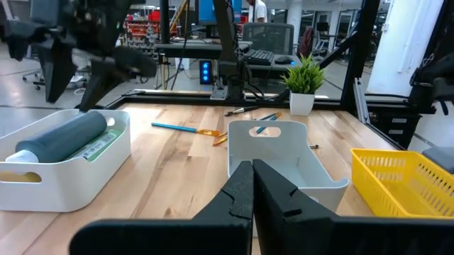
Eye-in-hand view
Q: Which way should the end effector shift to line up with the dark blue tube, left or right?
A: left
Q: What distance along the pointing axis separates the jaws from the dark blue tube (cm)? Digits only.
A: 22.0
